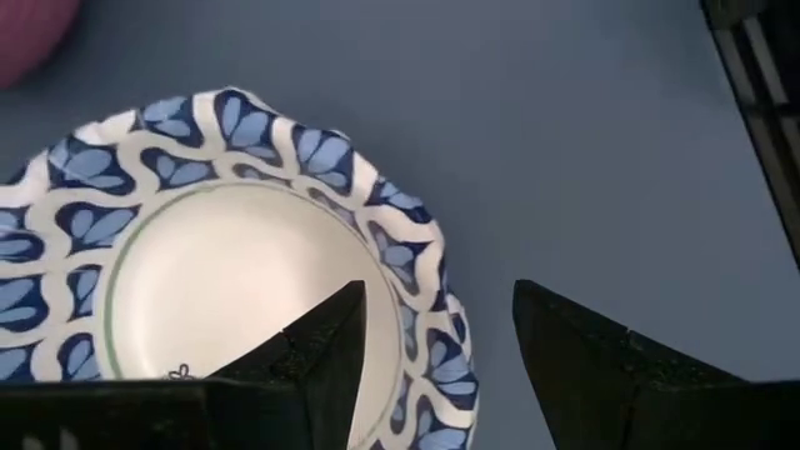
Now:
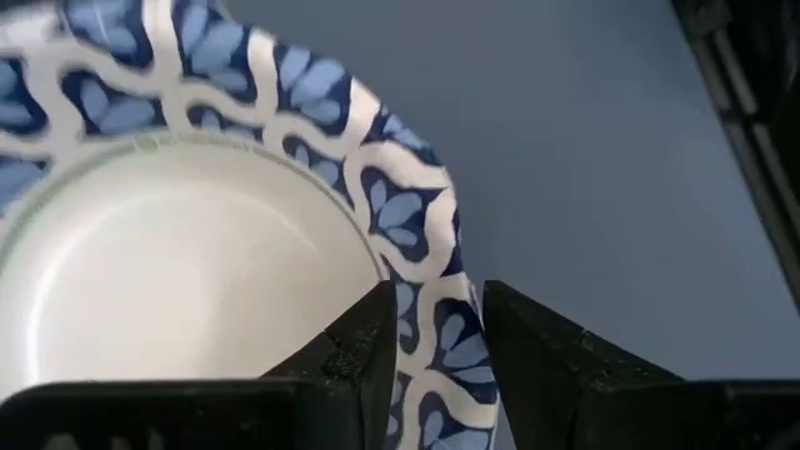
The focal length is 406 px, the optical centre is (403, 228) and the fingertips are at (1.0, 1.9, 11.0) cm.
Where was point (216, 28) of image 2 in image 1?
[247, 117]
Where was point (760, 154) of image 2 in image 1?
[787, 146]
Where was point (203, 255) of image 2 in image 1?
[258, 268]
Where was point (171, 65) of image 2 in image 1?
[217, 143]
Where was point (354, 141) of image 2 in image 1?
[359, 201]
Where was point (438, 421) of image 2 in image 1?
[428, 418]
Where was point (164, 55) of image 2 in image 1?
[211, 138]
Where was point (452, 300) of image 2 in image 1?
[437, 330]
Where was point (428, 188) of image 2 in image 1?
[417, 242]
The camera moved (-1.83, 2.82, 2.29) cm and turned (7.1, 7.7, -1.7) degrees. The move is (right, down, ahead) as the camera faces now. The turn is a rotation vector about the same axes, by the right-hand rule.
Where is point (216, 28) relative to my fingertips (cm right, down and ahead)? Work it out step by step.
Same point in image 1: (247, 117)
Lens distortion: small
Corrected for the turn = (247, 117) rotated by (-7.1, -7.7, 1.7) degrees = (189, 159)
Parallax in y = 159 - 28 = 131 px
Pixels from centre = 159 - 228 = -69 px
Depth = (focal length * move down - pixels from centre * move ahead) / parallax = (406 * 2.82 - (-69) * 2.29) / 131 = (1144.92 - (-158.01)) / 131 = 1302.93 / 131 = 9.9 cm
Right of the camera = (x - centre x) * depth / focal length = (216 - 403) * 9.9 / 406 = -4.6 cm
Down from the camera = (y - centre y) * depth / focal length = (28 - 228) * 9.9 / 406 = -4.9 cm
Offset = (right, down, depth) - fingertips = (-4.6, -4.9, 9.9) - (1.0, 1.9, 11.0) = (-5.6, -6.8, -1.1) cm
Would the fingertips close on that exact spot? no
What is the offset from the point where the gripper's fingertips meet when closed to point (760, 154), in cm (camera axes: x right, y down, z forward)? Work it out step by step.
Same point in image 1: (787, 146)
Lens distortion: small
Corrected for the turn = (787, 146) rotated by (-7.1, -7.7, 1.7) degrees = (692, 212)
Parallax in x = 692 - 760 = -68 px
Pixels from centre = 692 - 403 = 289 px
Depth = (focal length * move right - pixels from centre * move ahead) / parallax = (406 * (-1.83) - 289 * 2.29) / (-68) = (-742.98 - 661.81) / (-68) = -1404.79 / (-68) = 20.7 cm
Right of the camera ~ 18.5 cm
Down from the camera ~ -3.8 cm
Offset = (right, down, depth) - fingertips = (18.5, -3.8, 20.7) - (1.0, 1.9, 11.0) = (17.5, -5.7, 9.7) cm
Would the fingertips close on that exact spot? no
